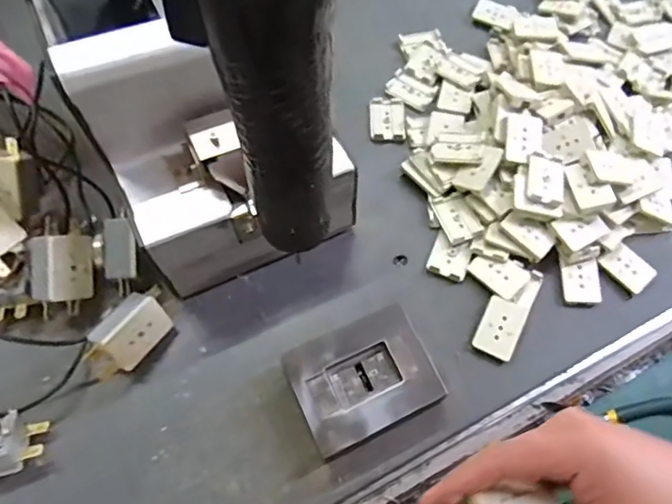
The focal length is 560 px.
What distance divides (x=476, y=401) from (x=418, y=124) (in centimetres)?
21.5

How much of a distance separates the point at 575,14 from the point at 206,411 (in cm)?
43.9

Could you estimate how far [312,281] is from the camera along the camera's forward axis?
1.284 ft

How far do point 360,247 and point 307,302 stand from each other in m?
0.06

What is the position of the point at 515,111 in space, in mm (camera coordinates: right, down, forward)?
(134, -104, 397)

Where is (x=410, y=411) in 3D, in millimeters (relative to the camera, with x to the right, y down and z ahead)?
(45, 93, 326)

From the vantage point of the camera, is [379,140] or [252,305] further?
[379,140]

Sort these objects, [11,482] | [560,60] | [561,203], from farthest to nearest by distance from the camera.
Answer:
[560,60], [561,203], [11,482]

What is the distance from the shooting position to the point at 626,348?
39.0cm

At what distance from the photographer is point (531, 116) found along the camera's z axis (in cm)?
39.2

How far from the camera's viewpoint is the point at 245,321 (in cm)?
37.9

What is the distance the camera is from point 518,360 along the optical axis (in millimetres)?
360

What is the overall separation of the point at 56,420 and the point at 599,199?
0.36m

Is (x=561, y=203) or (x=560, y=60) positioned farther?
(x=560, y=60)

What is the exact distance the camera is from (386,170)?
0.42 meters

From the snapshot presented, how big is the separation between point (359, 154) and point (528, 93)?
5.37 inches

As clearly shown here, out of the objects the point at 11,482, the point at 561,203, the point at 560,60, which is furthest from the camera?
the point at 560,60

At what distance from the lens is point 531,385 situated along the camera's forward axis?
14.10 inches

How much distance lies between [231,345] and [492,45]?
12.80 inches

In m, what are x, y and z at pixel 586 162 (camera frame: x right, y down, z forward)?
(0.178, -0.064, 0.375)

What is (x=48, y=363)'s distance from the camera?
372 mm

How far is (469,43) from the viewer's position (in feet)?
1.55
